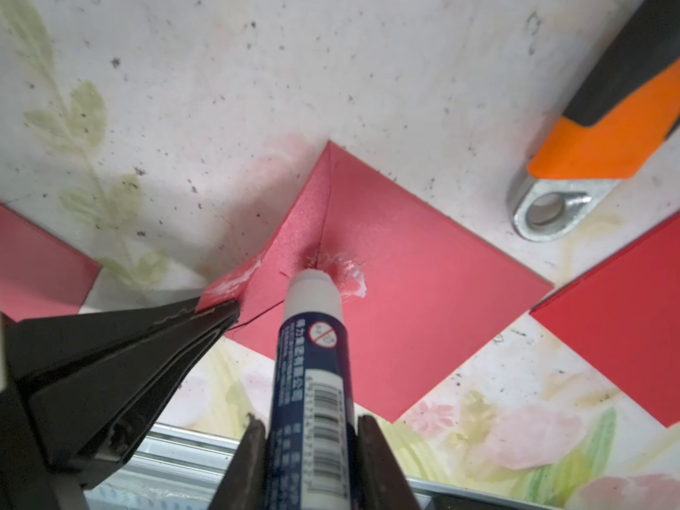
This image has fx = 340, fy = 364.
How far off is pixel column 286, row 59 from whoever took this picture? Around 10.7 centimetres.
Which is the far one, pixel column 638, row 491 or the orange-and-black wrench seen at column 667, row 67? Pixel column 638, row 491 sits farther back.
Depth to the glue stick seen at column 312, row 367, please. About 9.6 centimetres.
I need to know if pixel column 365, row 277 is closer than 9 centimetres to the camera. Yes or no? No
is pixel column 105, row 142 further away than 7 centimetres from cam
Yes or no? Yes
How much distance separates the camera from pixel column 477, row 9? Approximately 10.0 centimetres.
